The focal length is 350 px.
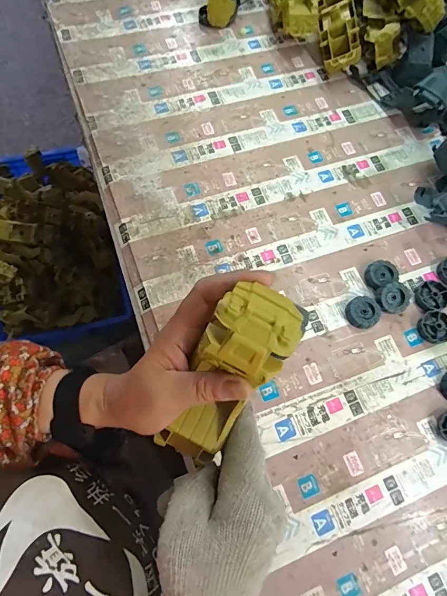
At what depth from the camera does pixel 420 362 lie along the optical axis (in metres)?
0.414

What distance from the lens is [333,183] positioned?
0.499m

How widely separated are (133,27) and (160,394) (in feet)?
2.120

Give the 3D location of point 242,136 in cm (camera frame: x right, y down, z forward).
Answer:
(2.8, -24.2, 52.3)

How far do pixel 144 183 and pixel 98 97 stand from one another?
0.177 metres

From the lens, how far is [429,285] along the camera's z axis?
43.7 centimetres

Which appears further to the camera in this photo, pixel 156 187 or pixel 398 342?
pixel 156 187

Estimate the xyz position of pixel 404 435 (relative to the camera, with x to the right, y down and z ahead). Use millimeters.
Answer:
(202, 153, 389)

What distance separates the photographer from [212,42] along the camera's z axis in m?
0.588

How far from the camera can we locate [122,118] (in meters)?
0.523

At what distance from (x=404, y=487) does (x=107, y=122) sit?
608 mm

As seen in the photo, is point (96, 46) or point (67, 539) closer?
point (67, 539)

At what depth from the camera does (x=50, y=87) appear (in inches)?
56.45

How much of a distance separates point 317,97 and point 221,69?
0.164 metres

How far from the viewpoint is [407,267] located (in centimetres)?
45.7

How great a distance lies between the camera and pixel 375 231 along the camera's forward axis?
473 mm

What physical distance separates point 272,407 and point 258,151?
360mm

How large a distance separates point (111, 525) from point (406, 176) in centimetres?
56.2

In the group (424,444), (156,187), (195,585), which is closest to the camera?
(195,585)

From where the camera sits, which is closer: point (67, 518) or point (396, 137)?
point (67, 518)

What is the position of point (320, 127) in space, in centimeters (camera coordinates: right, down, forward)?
(14.9, -26.2, 53.5)

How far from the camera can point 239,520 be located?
8.91 inches

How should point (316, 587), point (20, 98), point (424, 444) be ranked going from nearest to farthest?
point (316, 587) → point (424, 444) → point (20, 98)
